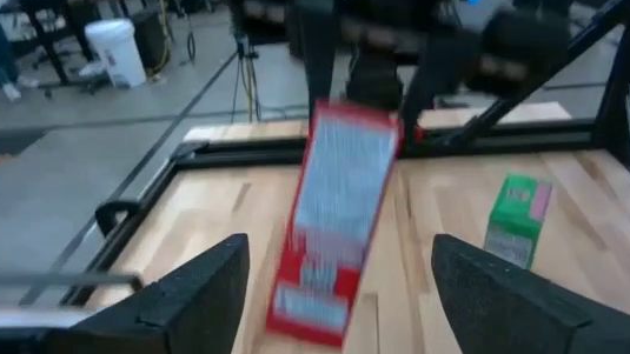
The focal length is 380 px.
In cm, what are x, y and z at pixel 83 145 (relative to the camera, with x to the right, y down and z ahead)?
(-180.2, -24.7, 291.0)

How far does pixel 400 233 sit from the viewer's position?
0.503 meters

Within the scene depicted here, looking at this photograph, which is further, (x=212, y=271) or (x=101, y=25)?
(x=101, y=25)

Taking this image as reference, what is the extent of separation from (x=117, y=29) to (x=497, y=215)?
4207 millimetres

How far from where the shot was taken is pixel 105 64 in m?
3.843

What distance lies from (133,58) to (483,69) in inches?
169.46

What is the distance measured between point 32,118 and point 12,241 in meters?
2.049

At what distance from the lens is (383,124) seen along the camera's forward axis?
0.567ft

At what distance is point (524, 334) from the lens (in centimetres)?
6.9

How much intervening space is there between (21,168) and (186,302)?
3381 millimetres

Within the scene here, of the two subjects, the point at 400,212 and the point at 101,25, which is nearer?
the point at 400,212

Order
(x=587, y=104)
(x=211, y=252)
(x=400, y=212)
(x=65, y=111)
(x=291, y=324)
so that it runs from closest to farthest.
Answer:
1. (x=211, y=252)
2. (x=291, y=324)
3. (x=400, y=212)
4. (x=587, y=104)
5. (x=65, y=111)

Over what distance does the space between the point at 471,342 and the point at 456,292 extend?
0.012 meters

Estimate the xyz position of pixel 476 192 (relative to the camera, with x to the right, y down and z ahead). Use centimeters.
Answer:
(23.3, 2.2, 55.5)

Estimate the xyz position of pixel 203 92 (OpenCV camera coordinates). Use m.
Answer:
(-1.031, -0.780, 3.501)

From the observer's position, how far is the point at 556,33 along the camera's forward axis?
19.2 centimetres

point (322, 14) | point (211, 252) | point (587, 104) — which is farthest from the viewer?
point (587, 104)

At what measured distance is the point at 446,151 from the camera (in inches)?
25.13

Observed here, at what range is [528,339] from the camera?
0.224 feet

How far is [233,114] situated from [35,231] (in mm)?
1563

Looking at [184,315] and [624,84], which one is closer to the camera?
[184,315]

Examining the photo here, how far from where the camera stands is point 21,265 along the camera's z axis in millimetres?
1826

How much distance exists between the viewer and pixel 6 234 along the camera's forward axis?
2.057 meters
